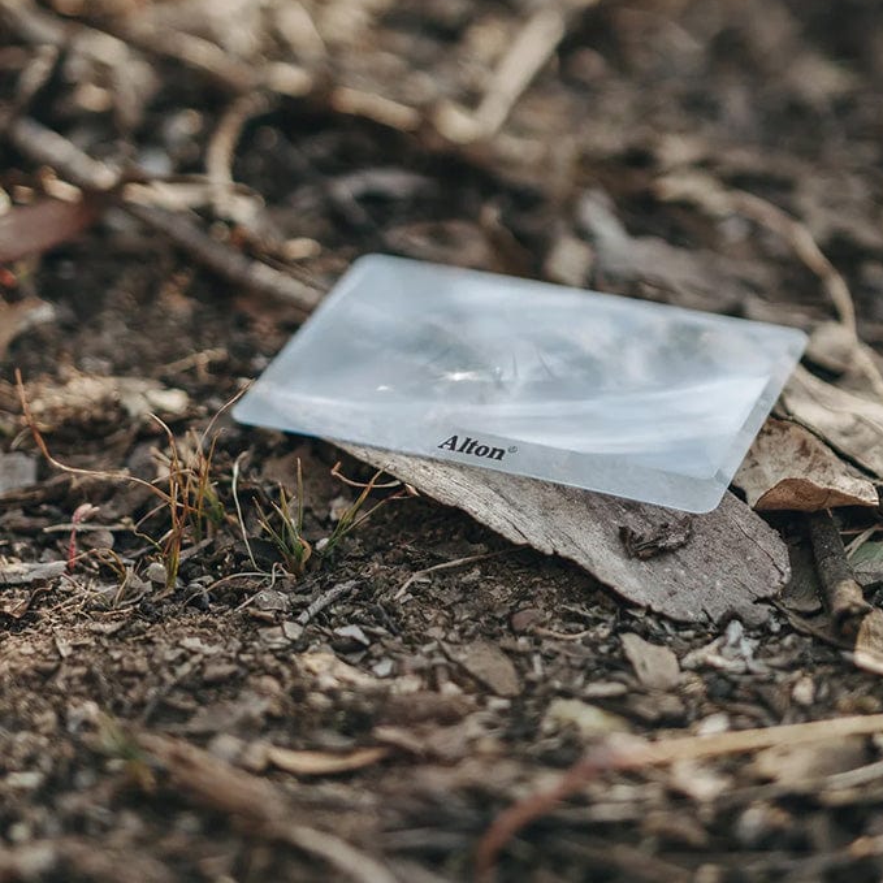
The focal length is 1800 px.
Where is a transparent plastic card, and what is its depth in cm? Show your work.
Position in the image: (531, 380)
Endpoints: (277, 356), (773, 403)
Apparent size = √((773 − 277)² + (403 − 356)²) = 498 px
Real size ≈ 8.2 cm
Distance = focal length × real size ÷ apparent size = 1800 × 8.2 ÷ 498 = 29.6 cm
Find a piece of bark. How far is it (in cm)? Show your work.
Position in the image: (597, 524)
Endpoints: (343, 446), (780, 587)
Apparent size = √((780 − 343)² + (587 − 446)²) = 459 px
Real size ≈ 6.9 cm
Distance = focal length × real size ÷ apparent size = 1800 × 6.9 ÷ 459 = 27.1 cm
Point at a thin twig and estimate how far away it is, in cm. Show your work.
Position in the image: (232, 135)
Endpoints: (210, 181), (252, 92)
Apparent size = √((252 − 210)² + (181 − 92)²) = 98 px
Real size ≈ 2.1 cm
Distance = focal length × real size ÷ apparent size = 1800 × 2.1 ÷ 98 = 38.6 cm
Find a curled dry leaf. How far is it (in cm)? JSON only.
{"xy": [874, 433], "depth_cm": 29.1}
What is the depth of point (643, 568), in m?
0.27
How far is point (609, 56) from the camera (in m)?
0.46
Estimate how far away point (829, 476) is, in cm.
27.7
